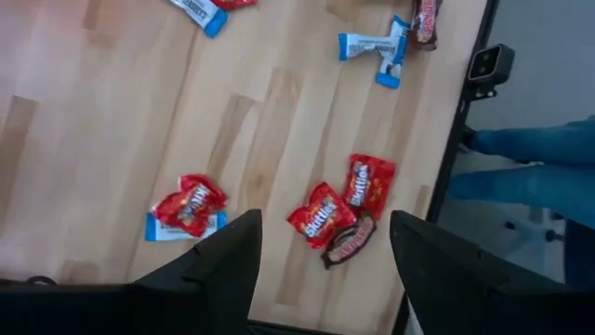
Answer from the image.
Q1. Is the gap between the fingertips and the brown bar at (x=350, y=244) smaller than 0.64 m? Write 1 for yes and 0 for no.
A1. 1

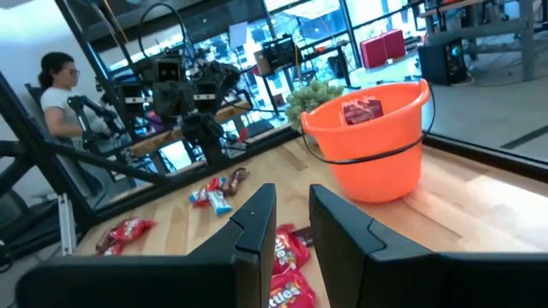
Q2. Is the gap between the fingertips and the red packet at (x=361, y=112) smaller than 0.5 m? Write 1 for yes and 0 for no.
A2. 1

